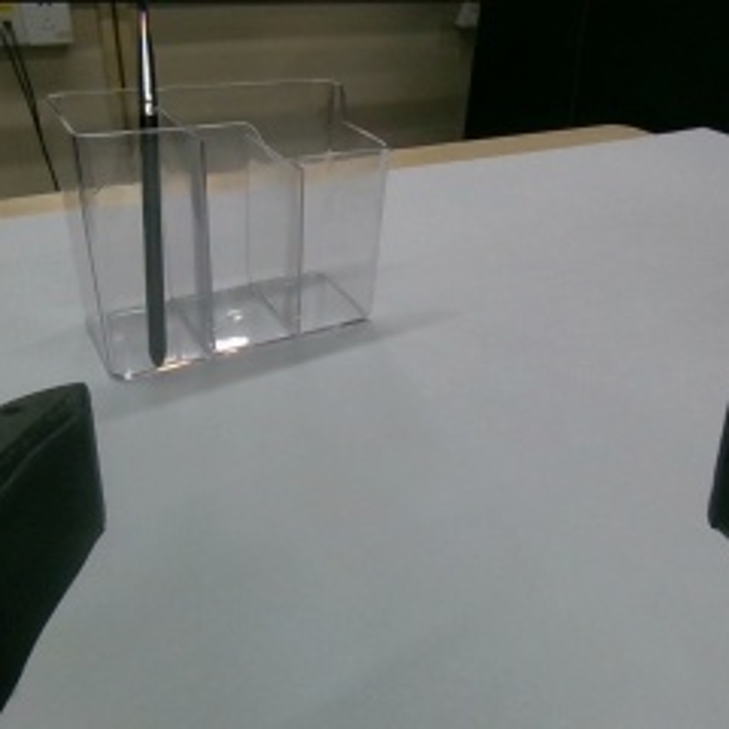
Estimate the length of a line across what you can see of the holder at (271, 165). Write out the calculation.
Physical span ≈ 11.6 cm
Opposite edges: (205, 86), (258, 345)
Span in the image = √((258 - 205)² + (345 - 86)²) = 264 px
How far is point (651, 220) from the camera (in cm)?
46.1
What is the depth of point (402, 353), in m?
0.30
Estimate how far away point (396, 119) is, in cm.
180.2
